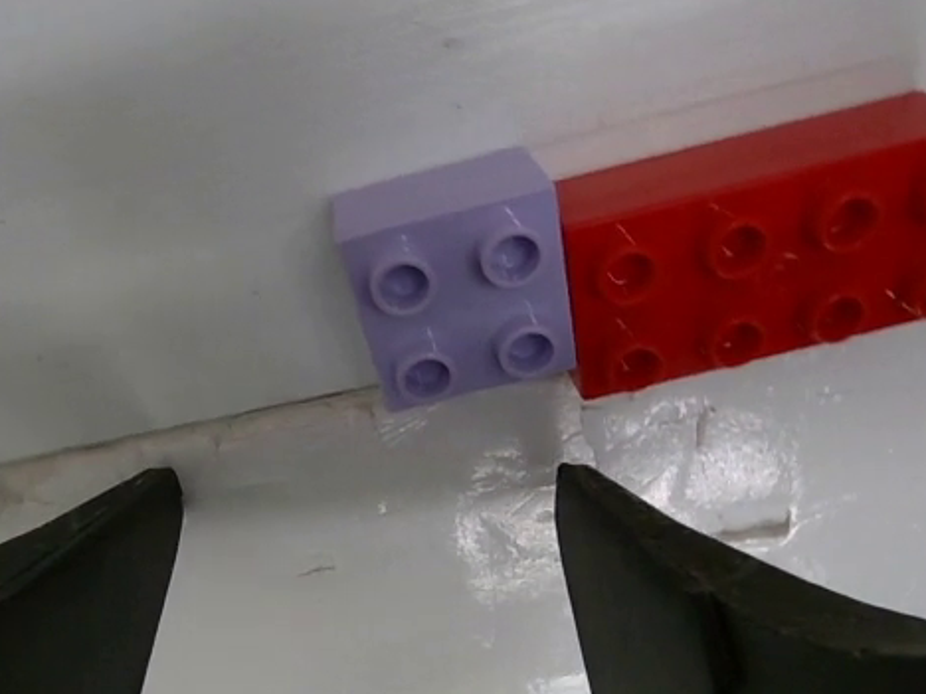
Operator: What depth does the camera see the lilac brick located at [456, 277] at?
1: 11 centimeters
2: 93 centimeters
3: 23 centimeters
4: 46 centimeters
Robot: 1
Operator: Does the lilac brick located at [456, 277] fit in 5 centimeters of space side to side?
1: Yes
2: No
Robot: 1
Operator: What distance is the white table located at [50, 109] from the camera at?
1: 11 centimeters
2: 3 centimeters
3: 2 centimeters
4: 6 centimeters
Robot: 1
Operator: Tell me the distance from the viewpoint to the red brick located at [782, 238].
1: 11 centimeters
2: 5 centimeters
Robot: 1
